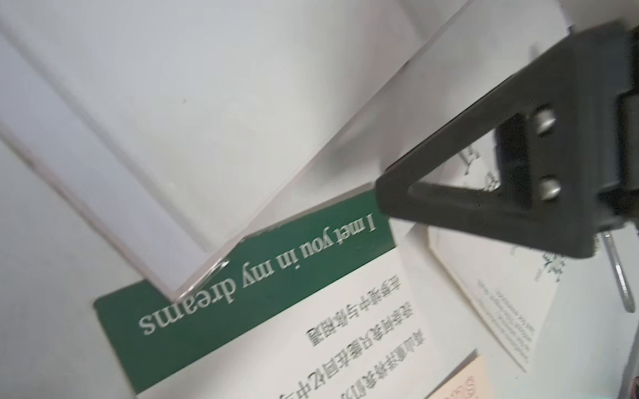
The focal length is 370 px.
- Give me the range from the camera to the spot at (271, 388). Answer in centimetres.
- It's roughly 15.6cm from the lens.
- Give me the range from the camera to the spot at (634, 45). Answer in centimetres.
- It's roughly 12.7cm from the lens.
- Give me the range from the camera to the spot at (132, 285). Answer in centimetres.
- It's roughly 13.1cm from the lens.
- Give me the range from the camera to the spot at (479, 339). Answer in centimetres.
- It's roughly 25.5cm from the lens.
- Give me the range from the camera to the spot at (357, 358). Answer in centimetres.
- It's roughly 18.7cm from the lens.
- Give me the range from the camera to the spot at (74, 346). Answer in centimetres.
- It's roughly 11.6cm from the lens.
